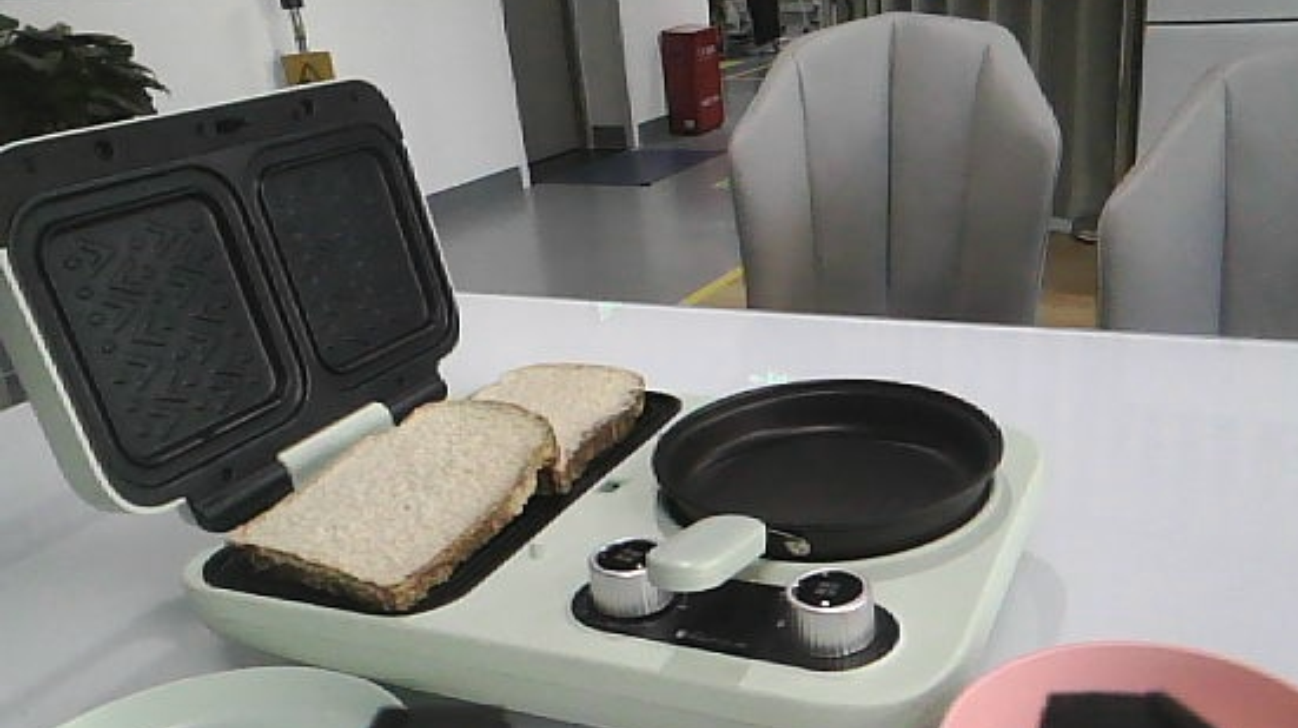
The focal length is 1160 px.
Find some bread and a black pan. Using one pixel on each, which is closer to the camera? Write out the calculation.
Bread: pixel (385, 521), depth ≈ 51.4 cm
Black pan: pixel (856, 467), depth ≈ 57.1 cm
Depths: 51.4 < 57.1
Closer to the camera: bread
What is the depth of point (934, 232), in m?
1.809
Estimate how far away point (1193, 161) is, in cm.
123.1
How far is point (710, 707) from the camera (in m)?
0.419
